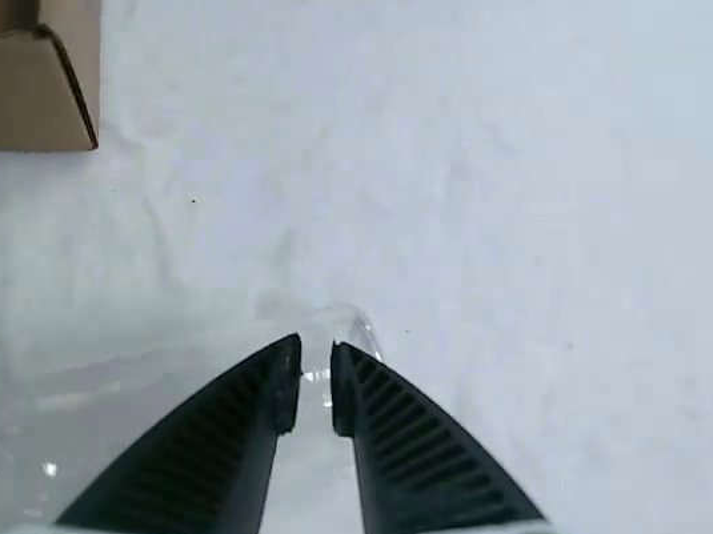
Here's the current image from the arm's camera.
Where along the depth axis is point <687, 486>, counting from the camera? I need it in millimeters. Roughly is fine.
roughly 221 mm
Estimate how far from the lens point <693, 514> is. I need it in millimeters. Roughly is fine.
roughly 219 mm
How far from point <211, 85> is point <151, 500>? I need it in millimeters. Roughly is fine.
roughly 182 mm
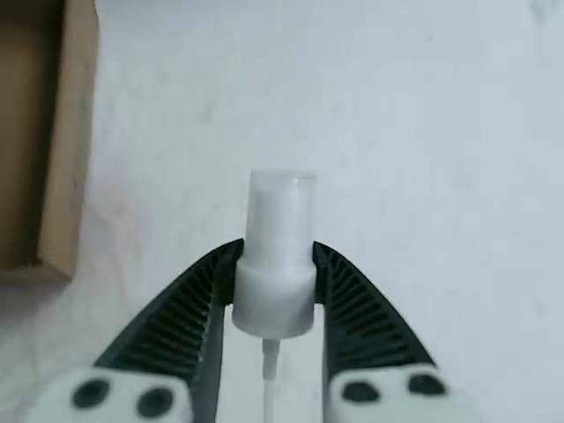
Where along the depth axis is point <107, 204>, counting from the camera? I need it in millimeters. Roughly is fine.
roughly 250 mm
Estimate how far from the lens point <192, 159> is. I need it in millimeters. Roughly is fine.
roughly 273 mm
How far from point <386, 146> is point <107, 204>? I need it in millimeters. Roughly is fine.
roughly 213 mm
